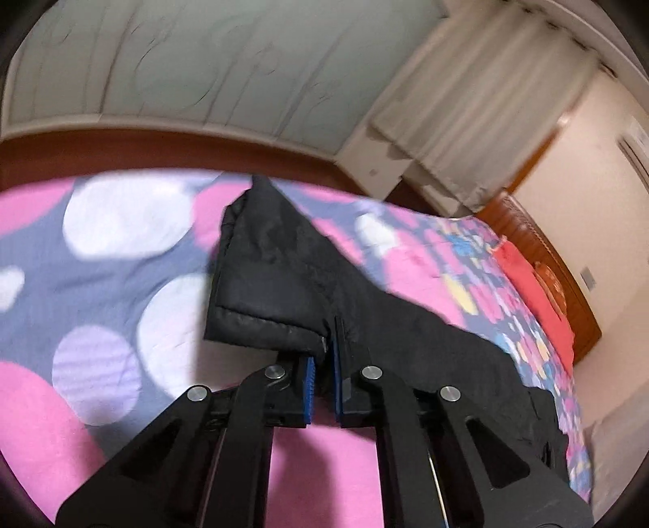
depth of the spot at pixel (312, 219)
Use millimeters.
275 millimeters
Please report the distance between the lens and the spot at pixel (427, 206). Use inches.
60.6 inches
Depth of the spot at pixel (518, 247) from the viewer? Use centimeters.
138.6 centimeters
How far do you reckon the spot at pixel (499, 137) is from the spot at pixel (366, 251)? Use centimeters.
182.7 centimeters
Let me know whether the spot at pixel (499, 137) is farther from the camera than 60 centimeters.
yes
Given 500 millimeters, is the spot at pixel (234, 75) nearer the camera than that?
no
